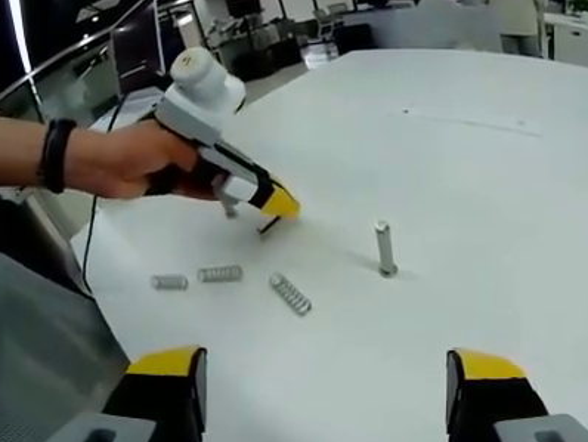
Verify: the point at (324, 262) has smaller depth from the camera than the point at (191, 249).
yep
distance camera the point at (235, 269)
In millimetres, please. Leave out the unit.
333
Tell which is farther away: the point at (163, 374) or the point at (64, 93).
point at (64, 93)
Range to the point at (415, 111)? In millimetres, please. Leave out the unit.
529
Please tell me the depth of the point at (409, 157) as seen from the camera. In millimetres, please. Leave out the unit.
414
